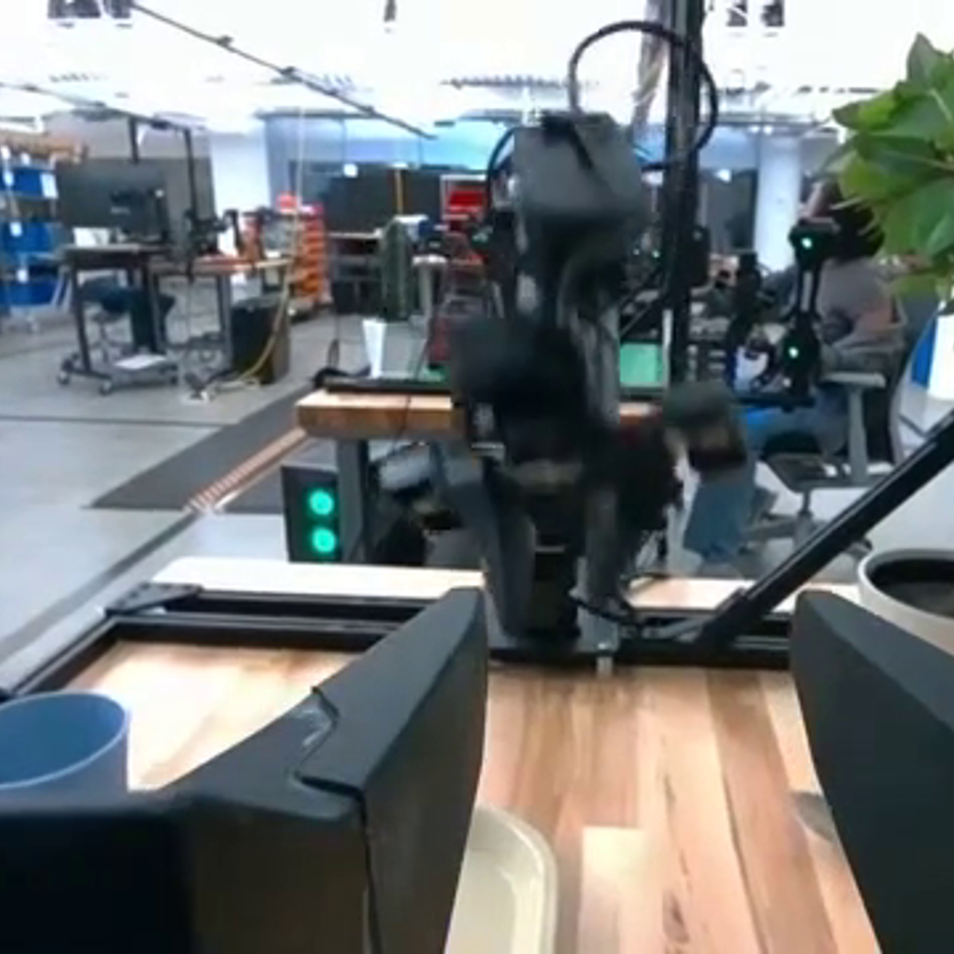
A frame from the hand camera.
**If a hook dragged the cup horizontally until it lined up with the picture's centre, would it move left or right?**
Right.

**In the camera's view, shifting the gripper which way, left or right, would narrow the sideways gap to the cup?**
Left.

